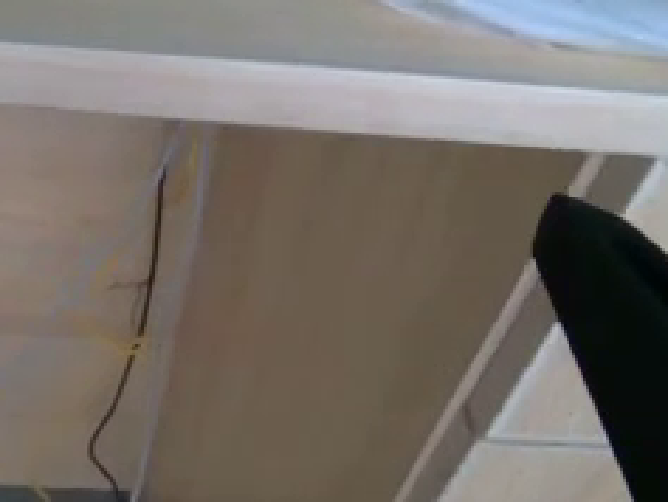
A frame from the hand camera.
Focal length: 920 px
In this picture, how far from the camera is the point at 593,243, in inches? I'd say 5.1 inches.
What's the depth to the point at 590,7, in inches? Maybe 10.8 inches.
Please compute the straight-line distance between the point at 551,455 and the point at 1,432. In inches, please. Approximately 32.6 inches.
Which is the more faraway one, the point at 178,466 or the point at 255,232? The point at 178,466 is farther.
